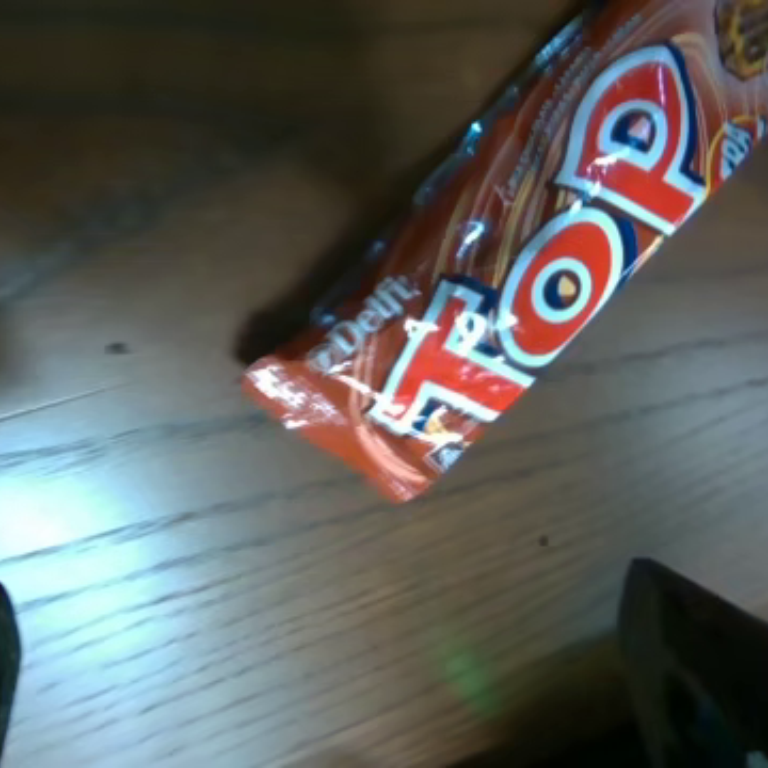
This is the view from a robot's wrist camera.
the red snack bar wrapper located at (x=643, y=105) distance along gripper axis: 7.5 centimetres
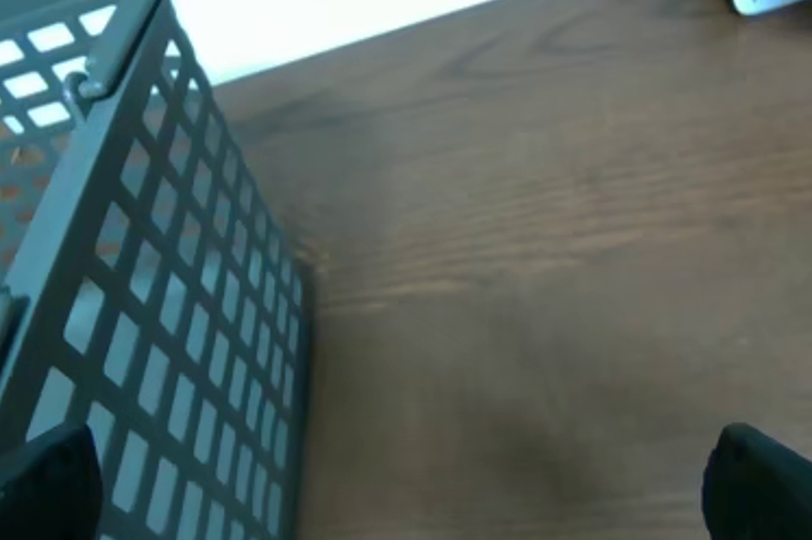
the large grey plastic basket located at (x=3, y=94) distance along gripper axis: 34.0 centimetres
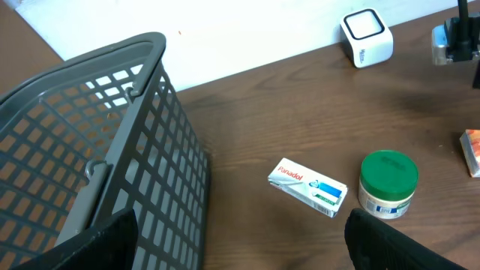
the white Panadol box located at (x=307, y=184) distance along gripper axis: 24.6 centimetres
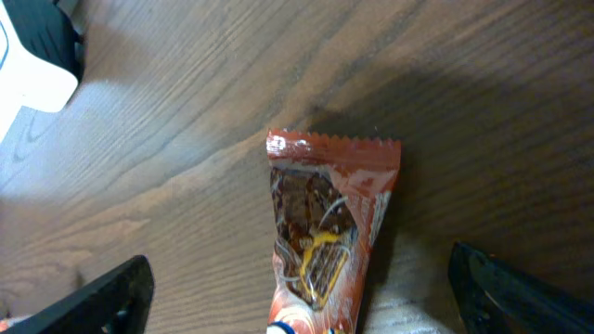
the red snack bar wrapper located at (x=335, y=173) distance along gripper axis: 2.5 centimetres
